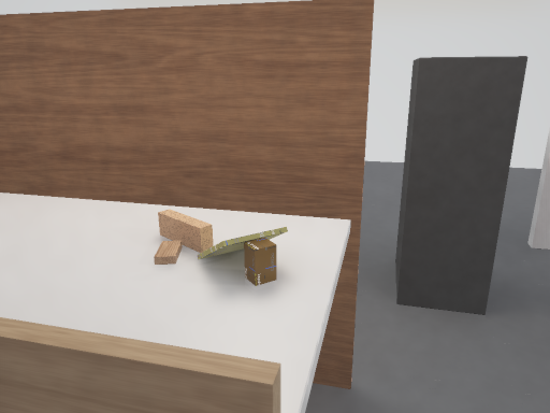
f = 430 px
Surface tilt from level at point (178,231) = 90 deg
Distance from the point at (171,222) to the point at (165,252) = 10 centimetres
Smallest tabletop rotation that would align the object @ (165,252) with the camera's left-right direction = 87 deg
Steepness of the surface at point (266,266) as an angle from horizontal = 90 deg
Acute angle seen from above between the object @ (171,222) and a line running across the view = 43 deg
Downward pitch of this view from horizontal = 18 deg
